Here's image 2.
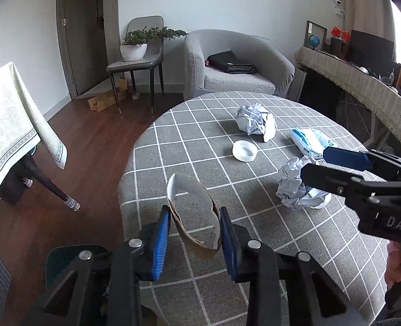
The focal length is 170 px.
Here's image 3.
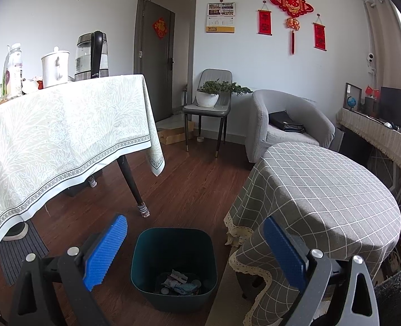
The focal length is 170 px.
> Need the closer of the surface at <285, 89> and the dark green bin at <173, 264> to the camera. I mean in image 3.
the dark green bin at <173, 264>
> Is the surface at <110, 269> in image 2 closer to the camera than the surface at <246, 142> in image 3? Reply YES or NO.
YES
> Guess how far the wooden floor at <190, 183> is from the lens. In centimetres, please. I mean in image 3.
roughly 121.8cm
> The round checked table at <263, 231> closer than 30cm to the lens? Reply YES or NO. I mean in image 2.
YES
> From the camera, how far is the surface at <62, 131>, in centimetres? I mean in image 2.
roughly 115.5cm
